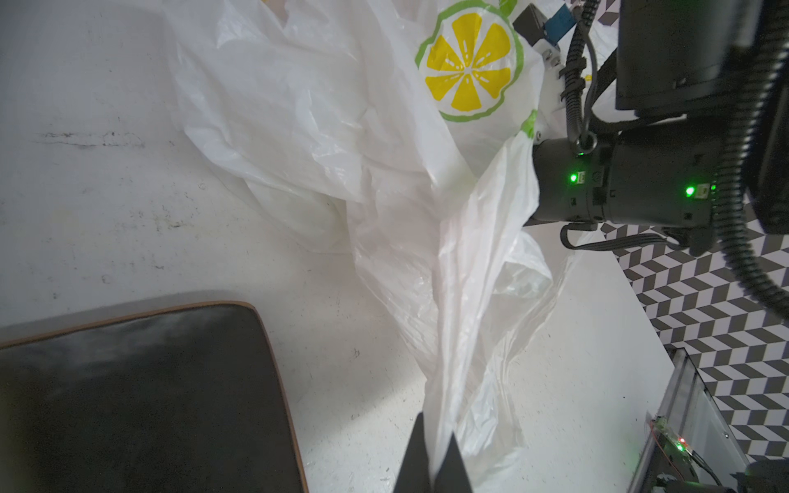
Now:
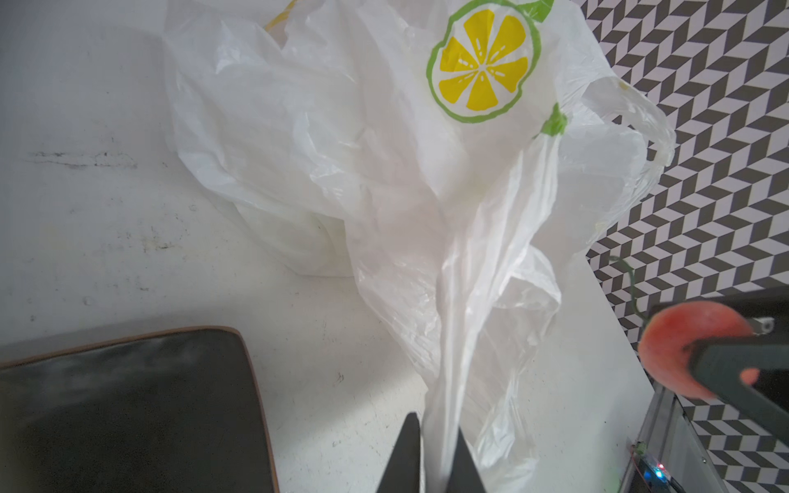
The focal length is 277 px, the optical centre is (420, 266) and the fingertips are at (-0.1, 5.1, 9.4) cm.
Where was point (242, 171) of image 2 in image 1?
[246, 147]
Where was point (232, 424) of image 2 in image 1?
[252, 396]
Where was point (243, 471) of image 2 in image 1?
[266, 442]
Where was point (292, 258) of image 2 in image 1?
[303, 235]
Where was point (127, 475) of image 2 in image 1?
[155, 444]
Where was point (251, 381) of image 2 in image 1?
[268, 354]
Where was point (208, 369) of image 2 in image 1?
[226, 343]
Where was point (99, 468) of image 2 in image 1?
[128, 438]
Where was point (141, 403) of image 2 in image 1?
[163, 376]
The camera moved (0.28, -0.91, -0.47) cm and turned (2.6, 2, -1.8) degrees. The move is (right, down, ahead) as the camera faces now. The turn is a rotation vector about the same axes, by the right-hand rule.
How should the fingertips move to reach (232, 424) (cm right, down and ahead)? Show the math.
Match in image 1: (252, 396)
Lens distortion: small, but non-square pixels can throw off triangulation
Estimated depth ≈ 13.6 cm
Right of the camera ≈ -9.4 cm
Down from the camera ≈ 7.3 cm
From the fingertips = (right, down, depth) - fingertips = (-9.4, 7.3, 13.6) - (-0.1, 5.1, 9.4) = (-9.3, 2.2, 4.2) cm
If I closed now, would that point be between the fingertips? no
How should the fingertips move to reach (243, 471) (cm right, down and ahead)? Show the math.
Match in image 1: (266, 442)
Lens distortion: small
With the camera's turn undone = (266, 442) rotated by (-2.6, -2, 1.8) degrees = (242, 459)
Parallax in y = 459 - 471 = -12 px
Pixels from centre = 459 - 266 = 193 px
Depth = (focal length * move down - pixels from centre * move ahead) / parallax = (277 * (-0.91) - 193 * (-0.47)) / (-12) = (-252.07 - (-90.71)) / (-12) = -161.36 / (-12) = 13.4 cm
Right of the camera ≈ -8.7 cm
Down from the camera ≈ 9.3 cm
From the fingertips = (right, down, depth) - fingertips = (-8.7, 9.3, 13.4) - (-0.1, 5.1, 9.4) = (-8.6, 4.2, 4.0) cm
If I closed now, would that point be between the fingertips? no
